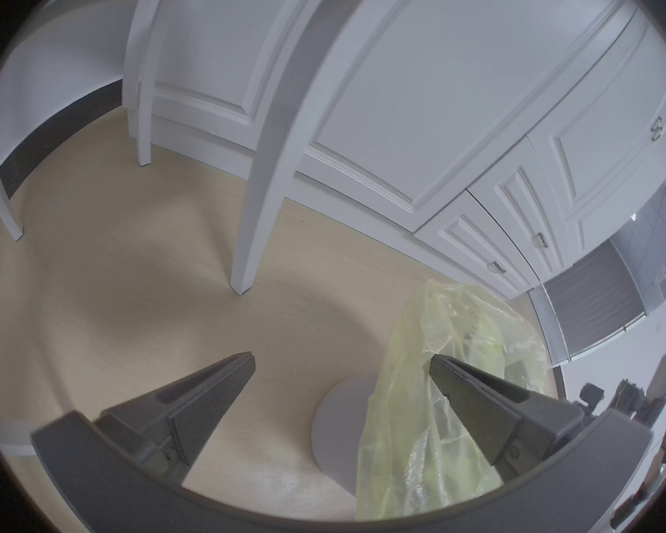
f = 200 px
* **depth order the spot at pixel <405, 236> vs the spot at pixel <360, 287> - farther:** the spot at pixel <405, 236>
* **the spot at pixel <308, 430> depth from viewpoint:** 231 mm
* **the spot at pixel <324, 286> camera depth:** 382 mm
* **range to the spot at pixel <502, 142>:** 262 mm
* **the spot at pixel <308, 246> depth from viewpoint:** 413 mm
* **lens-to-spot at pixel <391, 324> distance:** 416 mm
